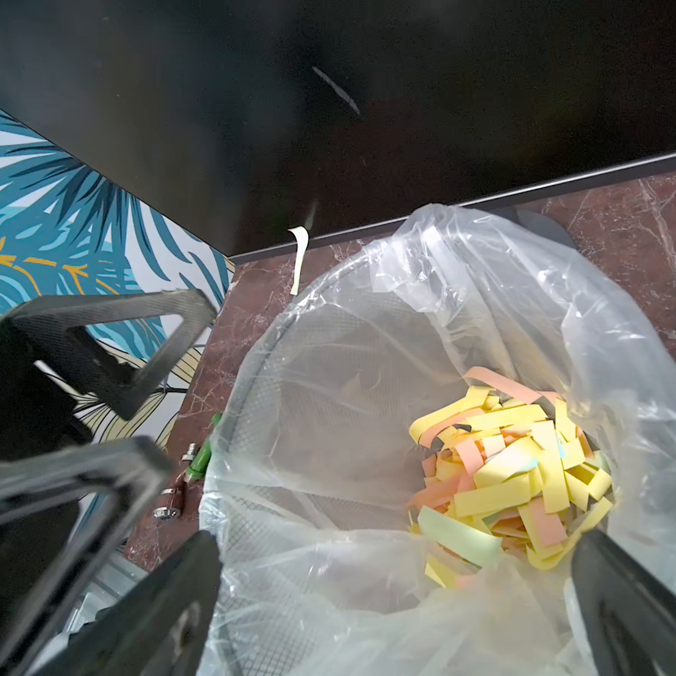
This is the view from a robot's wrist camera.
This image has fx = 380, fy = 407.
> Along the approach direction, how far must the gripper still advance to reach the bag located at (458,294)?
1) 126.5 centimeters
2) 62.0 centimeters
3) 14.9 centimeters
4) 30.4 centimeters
3
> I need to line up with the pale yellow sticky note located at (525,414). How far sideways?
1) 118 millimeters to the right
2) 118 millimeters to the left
1
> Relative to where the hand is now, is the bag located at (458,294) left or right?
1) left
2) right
2
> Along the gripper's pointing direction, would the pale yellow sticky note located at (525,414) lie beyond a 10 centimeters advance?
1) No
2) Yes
2
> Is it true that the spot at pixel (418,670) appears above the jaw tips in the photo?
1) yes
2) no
2
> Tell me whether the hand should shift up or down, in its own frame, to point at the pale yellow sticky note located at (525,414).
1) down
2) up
1
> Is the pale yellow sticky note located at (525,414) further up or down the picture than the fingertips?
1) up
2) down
1
